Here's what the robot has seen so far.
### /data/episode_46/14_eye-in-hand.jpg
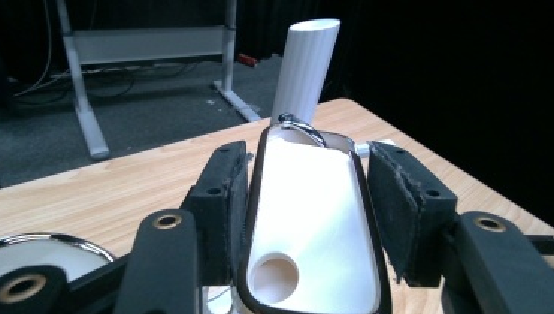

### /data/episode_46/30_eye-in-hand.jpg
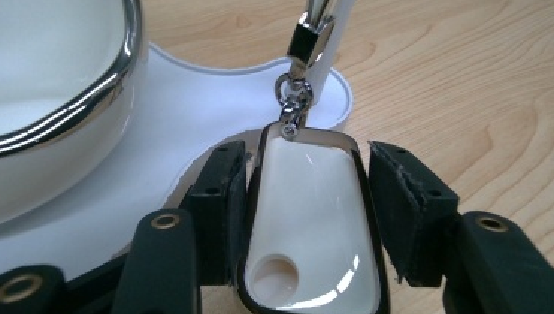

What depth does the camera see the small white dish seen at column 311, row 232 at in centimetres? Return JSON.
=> {"result_cm": 8}
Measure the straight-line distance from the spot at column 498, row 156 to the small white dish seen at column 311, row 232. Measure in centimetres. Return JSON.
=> {"result_cm": 17}
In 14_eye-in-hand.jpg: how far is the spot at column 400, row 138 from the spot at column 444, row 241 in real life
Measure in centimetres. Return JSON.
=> {"result_cm": 53}
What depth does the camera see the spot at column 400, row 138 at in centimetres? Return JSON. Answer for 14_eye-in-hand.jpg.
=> {"result_cm": 57}
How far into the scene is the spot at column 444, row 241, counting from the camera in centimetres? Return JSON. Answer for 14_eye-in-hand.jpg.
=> {"result_cm": 7}
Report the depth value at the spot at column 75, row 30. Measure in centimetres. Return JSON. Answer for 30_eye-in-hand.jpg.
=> {"result_cm": 15}
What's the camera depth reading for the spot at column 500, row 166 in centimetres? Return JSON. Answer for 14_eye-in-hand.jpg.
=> {"result_cm": 79}
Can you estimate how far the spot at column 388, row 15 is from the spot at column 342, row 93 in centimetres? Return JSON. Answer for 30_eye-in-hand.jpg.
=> {"result_cm": 12}
